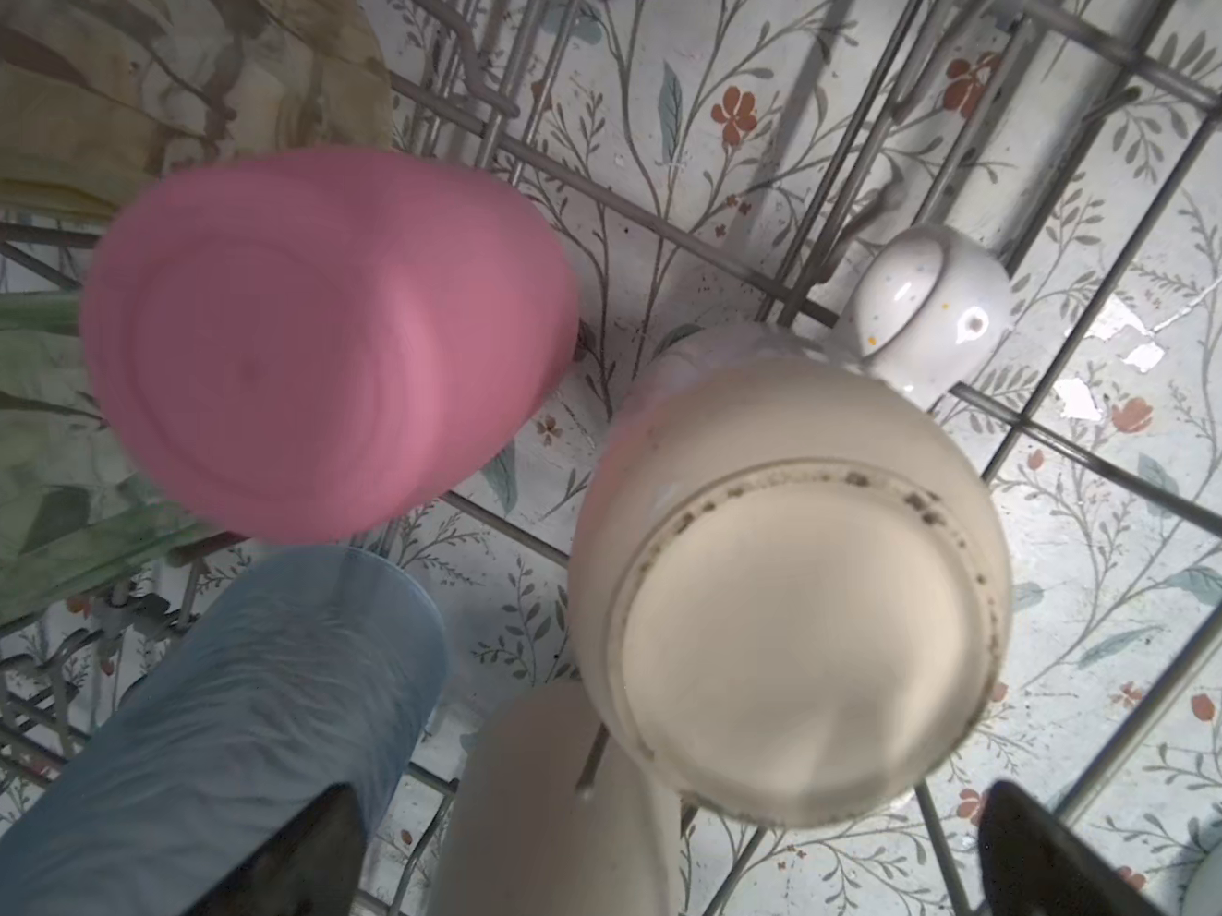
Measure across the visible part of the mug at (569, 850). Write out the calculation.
Actual size ≈ 6.7 cm
Endpoints: (442, 848), (678, 853)
Size in pixels = √((678 - 442)² + (853 - 848)²) = 236 px
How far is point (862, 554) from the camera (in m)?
0.101
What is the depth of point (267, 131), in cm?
14.5
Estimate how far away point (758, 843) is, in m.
0.270
